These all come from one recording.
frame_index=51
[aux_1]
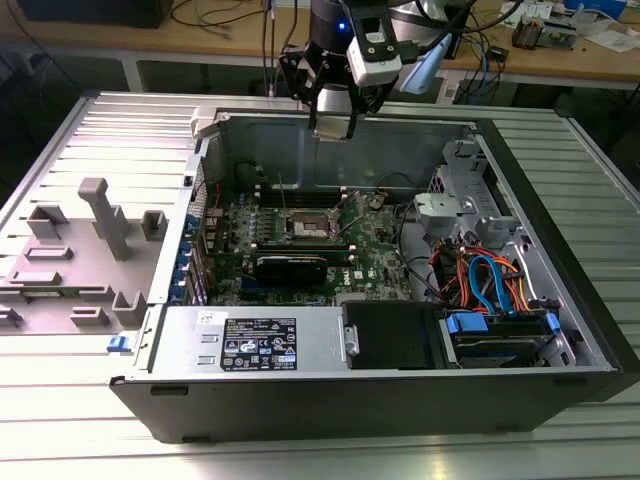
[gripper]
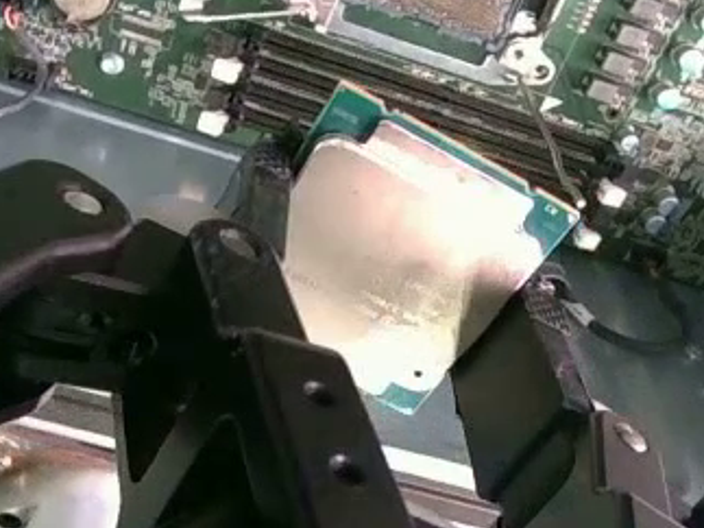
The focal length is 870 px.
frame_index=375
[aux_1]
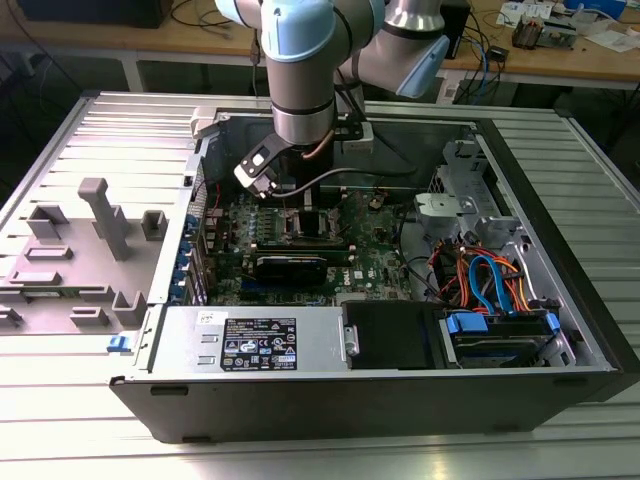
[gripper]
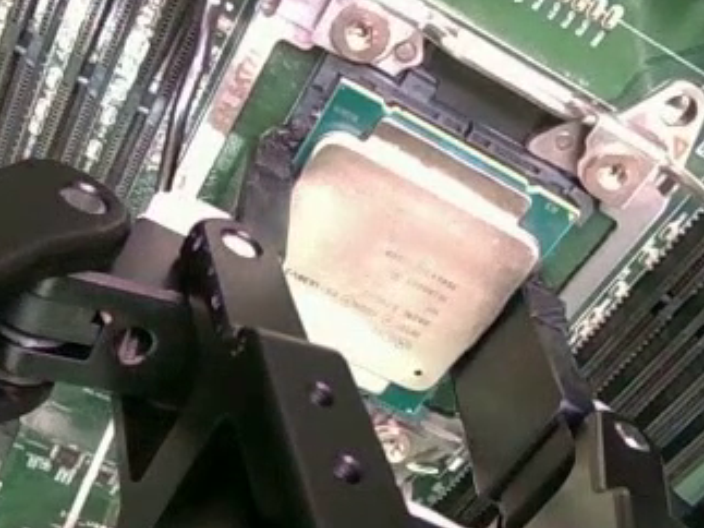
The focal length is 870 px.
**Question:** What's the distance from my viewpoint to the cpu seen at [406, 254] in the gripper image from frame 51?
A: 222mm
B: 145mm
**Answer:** B

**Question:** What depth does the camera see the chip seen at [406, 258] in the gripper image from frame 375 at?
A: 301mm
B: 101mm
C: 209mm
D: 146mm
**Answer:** D

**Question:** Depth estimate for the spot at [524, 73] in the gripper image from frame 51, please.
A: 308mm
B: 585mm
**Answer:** A

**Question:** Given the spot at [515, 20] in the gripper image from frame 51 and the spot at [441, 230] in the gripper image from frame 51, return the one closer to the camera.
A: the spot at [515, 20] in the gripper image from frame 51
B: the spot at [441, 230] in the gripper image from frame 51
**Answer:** B

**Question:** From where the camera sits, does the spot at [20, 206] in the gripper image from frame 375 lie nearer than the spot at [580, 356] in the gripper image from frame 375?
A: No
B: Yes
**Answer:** B

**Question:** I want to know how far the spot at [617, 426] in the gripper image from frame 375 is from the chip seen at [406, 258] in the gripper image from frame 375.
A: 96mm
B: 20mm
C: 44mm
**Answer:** C

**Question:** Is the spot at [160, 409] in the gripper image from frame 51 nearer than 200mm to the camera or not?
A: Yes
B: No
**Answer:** A

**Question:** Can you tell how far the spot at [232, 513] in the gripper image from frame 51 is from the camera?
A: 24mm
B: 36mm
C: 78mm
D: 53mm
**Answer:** C

